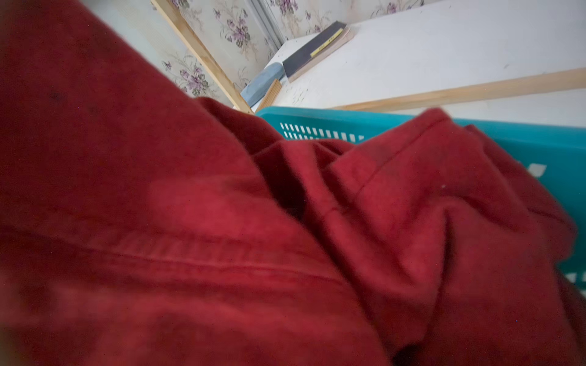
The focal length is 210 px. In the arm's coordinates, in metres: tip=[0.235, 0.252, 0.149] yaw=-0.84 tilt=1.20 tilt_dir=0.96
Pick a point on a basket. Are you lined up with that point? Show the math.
Basket: pixel (529, 145)
Where the gripper would land if lowered straight down: (373, 329)
Offset right in the image ≈ 0.128 m
Offset up in the image ≈ 0.069 m
Image right, in the arm's axes = (cos(yaw), sin(yaw)) = (cos(-0.84), sin(-0.84)) = (0.667, -0.745)
Image up, in the arm's axes = (-sin(yaw), cos(yaw)) = (0.745, 0.667)
Move = offset right * image right + offset up * image up = 0.128 * (0.667, -0.745) + 0.069 * (0.745, 0.667) = (0.137, -0.049) m
Target = tip + move = (0.235, 0.252) + (0.137, -0.049) = (0.372, 0.203) m
Distance to move = sqrt(0.137^2 + (-0.049)^2) = 0.145 m
Lined up (within 0.02 m)? 0.145 >= 0.02, so no
